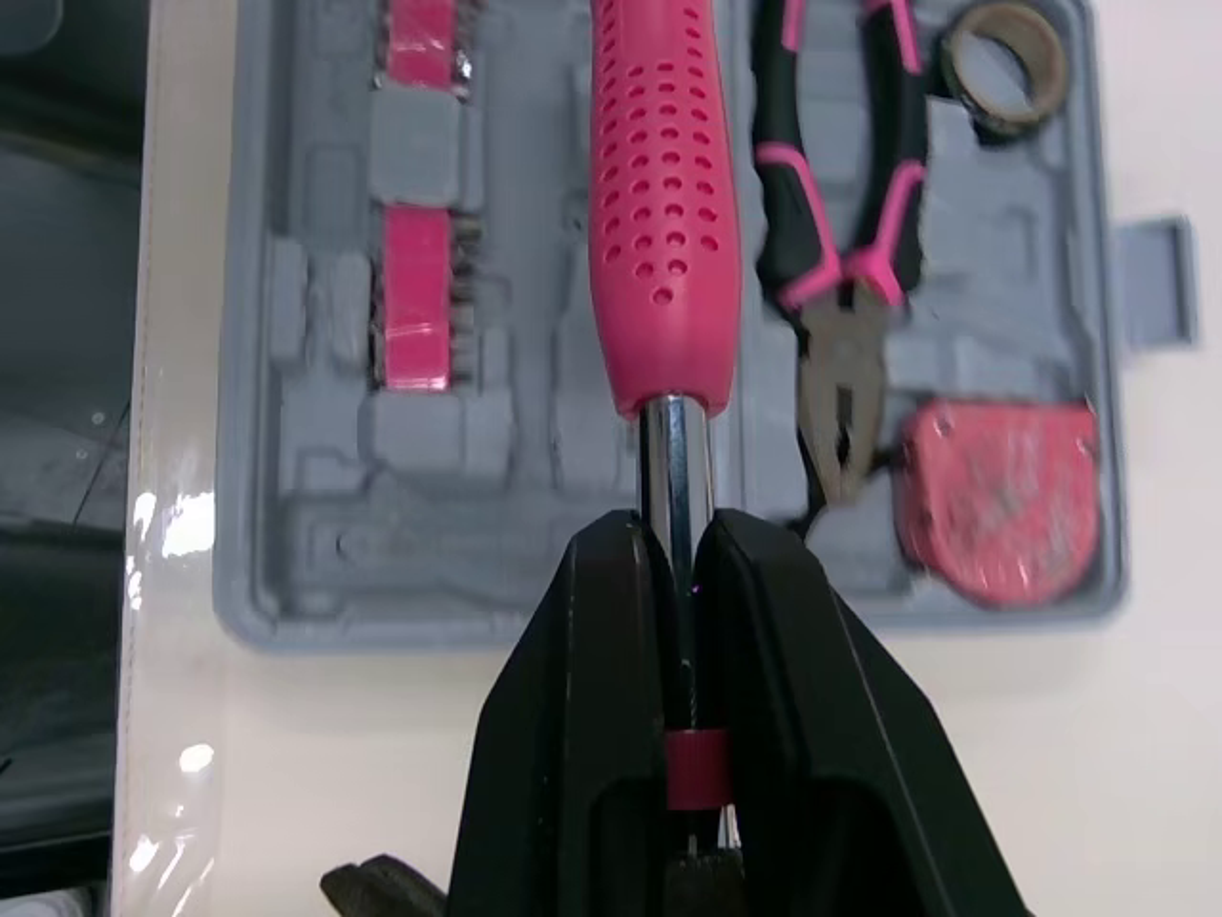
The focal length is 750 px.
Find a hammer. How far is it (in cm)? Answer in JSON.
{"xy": [661, 211], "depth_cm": 10.5}
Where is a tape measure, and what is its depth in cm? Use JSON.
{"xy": [1003, 501], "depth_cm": 19.9}
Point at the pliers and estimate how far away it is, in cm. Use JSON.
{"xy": [842, 371], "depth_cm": 19.9}
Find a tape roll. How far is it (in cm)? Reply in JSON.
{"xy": [1007, 54], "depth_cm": 22.5}
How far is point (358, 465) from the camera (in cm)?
18.0
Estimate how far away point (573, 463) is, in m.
0.186
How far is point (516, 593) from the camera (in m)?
0.186
